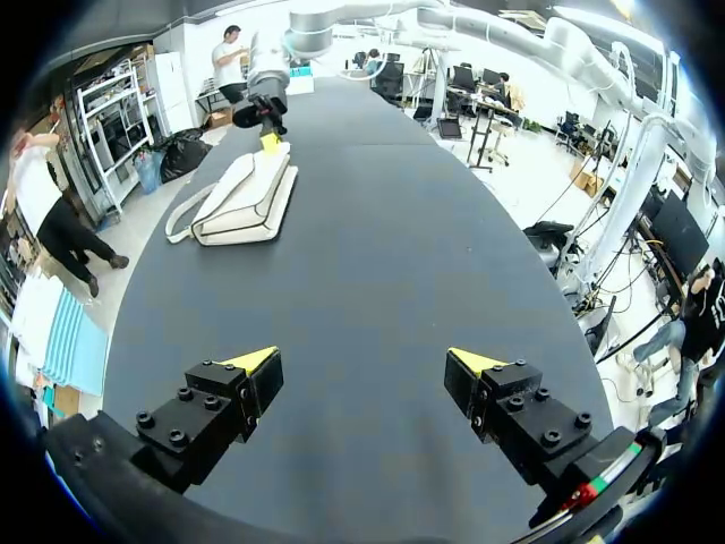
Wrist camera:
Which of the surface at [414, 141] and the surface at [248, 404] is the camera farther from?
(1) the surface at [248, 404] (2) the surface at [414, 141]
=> 2
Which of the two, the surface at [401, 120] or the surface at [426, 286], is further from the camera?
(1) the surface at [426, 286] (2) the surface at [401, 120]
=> 2
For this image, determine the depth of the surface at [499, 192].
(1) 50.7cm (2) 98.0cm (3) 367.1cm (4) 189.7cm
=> 4
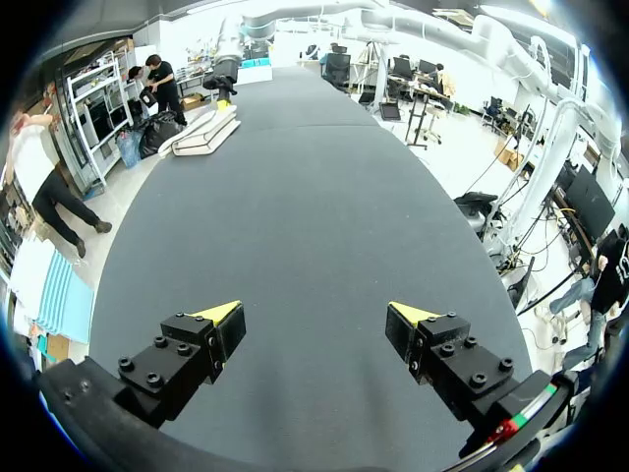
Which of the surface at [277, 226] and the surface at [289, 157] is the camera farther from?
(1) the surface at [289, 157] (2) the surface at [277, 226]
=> 1
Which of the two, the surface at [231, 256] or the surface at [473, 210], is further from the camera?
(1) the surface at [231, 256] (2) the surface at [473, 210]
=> 2
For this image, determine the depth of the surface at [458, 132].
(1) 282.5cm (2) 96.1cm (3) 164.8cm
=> 1
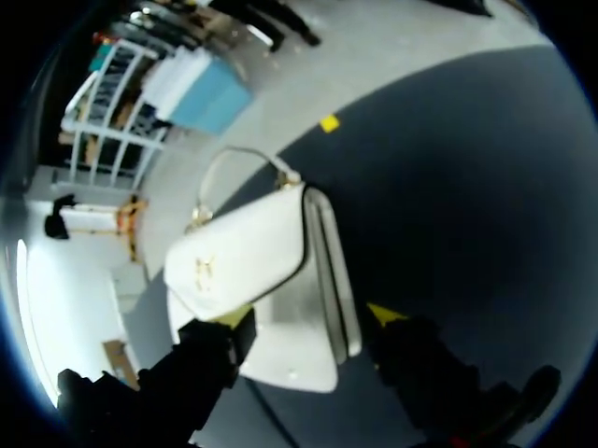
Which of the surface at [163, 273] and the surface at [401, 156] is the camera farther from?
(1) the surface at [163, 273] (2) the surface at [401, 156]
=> 1
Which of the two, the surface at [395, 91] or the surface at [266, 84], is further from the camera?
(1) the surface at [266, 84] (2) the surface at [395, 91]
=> 1
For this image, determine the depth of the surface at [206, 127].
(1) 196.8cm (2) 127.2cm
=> 2
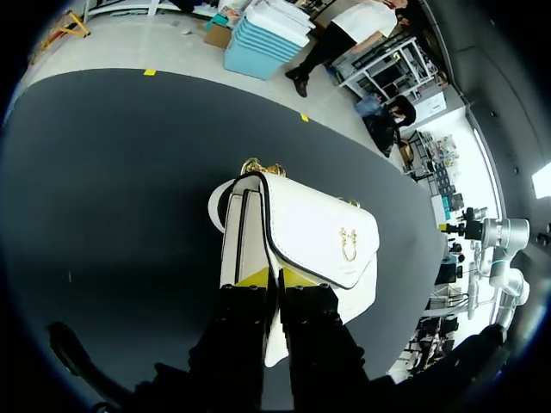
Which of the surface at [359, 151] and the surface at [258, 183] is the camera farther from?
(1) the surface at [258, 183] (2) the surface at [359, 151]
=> 2
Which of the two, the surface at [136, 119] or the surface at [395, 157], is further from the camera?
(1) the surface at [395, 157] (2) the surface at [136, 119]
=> 1
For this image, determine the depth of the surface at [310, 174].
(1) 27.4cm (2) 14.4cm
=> 1
